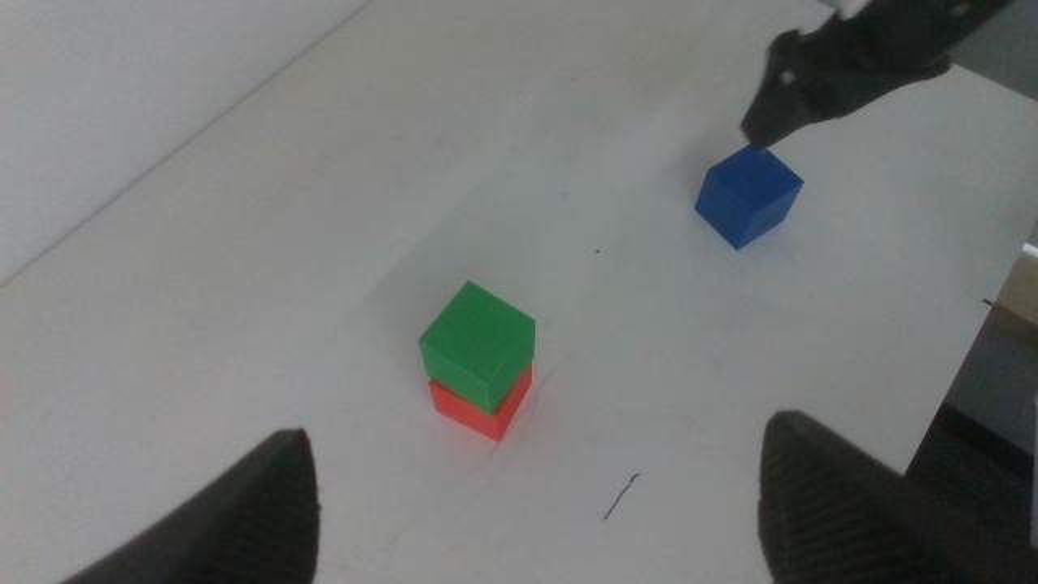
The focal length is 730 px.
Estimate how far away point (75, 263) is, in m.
0.590
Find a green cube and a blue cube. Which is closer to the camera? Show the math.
Green cube: pixel (477, 339), depth ~ 41.7 cm
Blue cube: pixel (751, 185), depth ~ 55.4 cm
Compare the depths: 41.7 < 55.4
Answer: green cube
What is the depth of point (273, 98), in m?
0.677
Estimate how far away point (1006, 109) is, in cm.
64.4
